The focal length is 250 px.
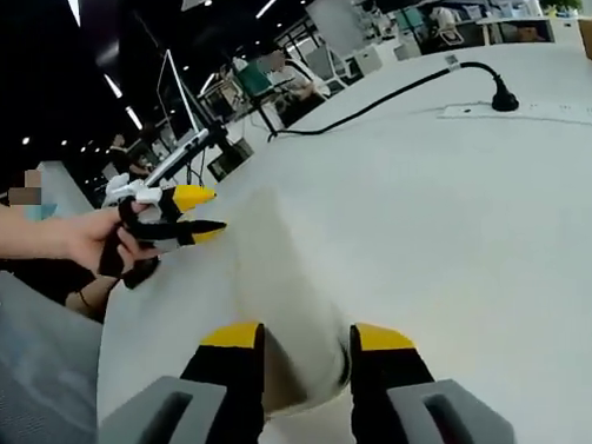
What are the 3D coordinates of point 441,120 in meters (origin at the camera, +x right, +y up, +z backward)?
(0.184, 0.127, -0.258)

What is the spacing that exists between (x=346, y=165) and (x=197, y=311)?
241 millimetres

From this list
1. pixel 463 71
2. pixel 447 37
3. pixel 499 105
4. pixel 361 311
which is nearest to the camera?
pixel 361 311

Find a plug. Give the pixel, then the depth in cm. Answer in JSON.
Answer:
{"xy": [499, 92], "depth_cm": 19.0}

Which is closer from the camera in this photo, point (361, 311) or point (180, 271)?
point (361, 311)

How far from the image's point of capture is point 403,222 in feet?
0.587

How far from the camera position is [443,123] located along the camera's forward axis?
252 mm

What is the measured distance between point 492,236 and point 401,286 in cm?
6.9

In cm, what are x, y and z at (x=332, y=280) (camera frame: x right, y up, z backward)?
(2.6, -4.2, -17.4)

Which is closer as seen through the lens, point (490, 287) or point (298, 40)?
point (490, 287)

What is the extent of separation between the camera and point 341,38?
4355 mm

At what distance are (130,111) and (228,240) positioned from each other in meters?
4.966

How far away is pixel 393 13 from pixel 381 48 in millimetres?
878

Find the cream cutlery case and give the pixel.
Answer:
(286, 317)

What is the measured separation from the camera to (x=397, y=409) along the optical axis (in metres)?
0.048

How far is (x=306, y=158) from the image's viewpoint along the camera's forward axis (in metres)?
0.393

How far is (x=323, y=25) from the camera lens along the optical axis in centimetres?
416.0

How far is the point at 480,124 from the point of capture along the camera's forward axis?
0.682 ft

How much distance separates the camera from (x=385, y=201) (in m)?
0.207

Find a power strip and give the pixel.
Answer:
(525,111)
